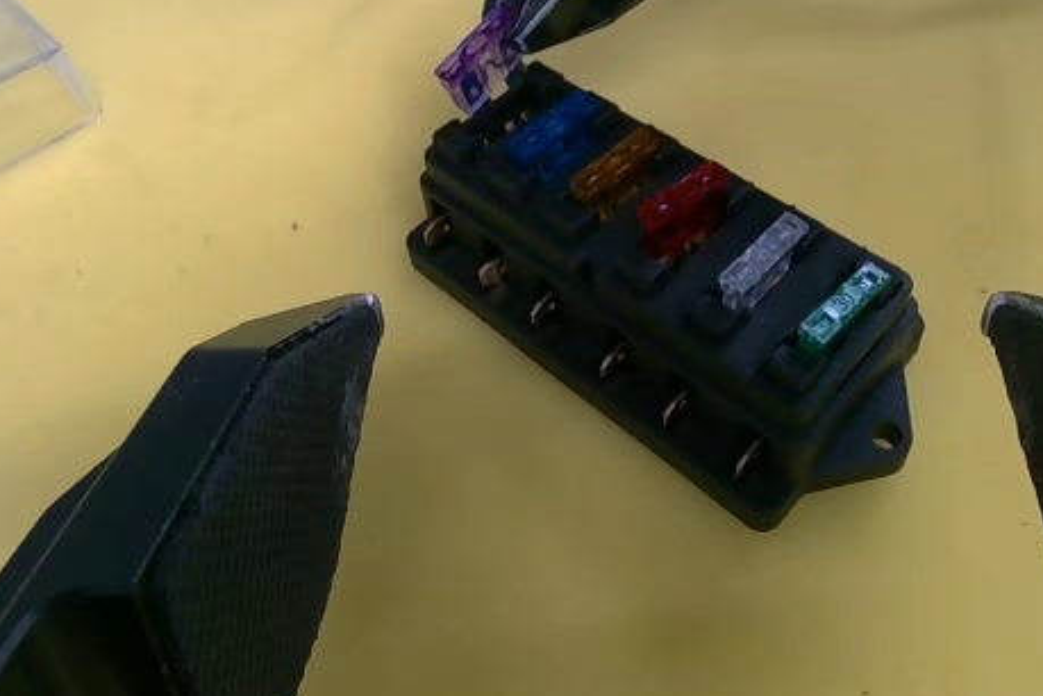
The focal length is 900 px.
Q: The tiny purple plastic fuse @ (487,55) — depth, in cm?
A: 17.3 centimetres
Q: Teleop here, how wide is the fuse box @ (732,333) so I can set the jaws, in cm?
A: 5.1 centimetres
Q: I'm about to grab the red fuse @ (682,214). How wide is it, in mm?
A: 11 millimetres
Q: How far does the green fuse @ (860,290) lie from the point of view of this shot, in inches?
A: 5.9 inches
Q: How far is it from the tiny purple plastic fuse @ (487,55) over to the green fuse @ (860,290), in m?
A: 0.082 metres
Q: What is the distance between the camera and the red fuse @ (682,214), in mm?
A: 161 millimetres
